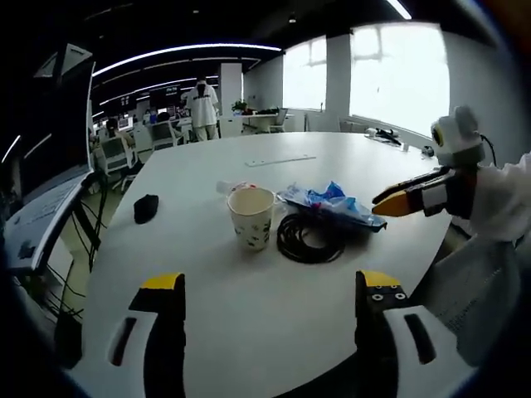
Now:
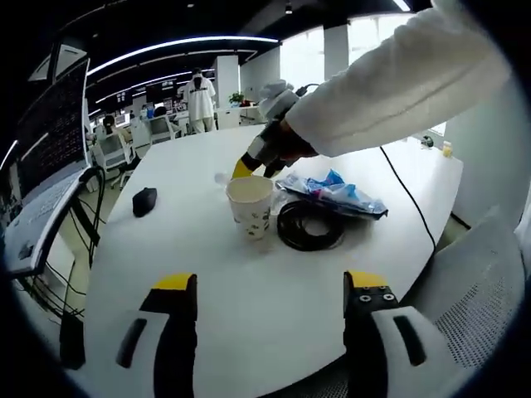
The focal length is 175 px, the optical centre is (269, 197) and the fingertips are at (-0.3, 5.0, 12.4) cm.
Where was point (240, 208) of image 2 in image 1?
[240, 219]
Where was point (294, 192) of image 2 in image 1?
[294, 204]
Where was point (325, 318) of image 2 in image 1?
[324, 328]
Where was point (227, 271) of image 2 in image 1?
[226, 280]
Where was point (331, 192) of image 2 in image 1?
[331, 205]
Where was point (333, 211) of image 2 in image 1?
[333, 224]
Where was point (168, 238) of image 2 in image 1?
[169, 246]
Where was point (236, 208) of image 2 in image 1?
[236, 219]
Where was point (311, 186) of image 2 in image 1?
[312, 198]
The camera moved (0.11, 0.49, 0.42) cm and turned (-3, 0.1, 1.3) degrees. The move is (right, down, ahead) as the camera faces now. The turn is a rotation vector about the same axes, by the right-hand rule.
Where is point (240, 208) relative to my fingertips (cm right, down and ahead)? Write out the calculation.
Same point in image 1: (240, 219)
Lens distortion: small
Corrected for the turn = (240, 219) rotated by (3, -0.1, -1.3) degrees = (240, 210)
Shift in y = 210 - 208 = 2 px, too small to triangulate
Estimated depth: about 22.5 cm
Right of the camera: about -3.9 cm
Down from the camera: about 1.5 cm
Offset = (right, down, depth) - fingertips = (-3.9, 1.5, 22.5) - (-0.3, 5.0, 12.4) = (-3.6, -3.5, 10.1) cm
Between the fingers? no
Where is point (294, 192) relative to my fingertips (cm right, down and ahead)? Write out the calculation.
Same point in image 1: (294, 204)
Lens distortion: small
Corrected for the turn = (294, 204) rotated by (3, -0.1, -1.3) degrees = (294, 194)
Shift in y = 194 - 192 = 2 px, too small to triangulate
Estimated depth: about 31.6 cm
Right of the camera: about 4.4 cm
Down from the camera: about -0.8 cm
Offset = (right, down, depth) - fingertips = (4.4, -0.8, 31.6) - (-0.3, 5.0, 12.4) = (4.7, -5.8, 19.2) cm
Between the fingers? no
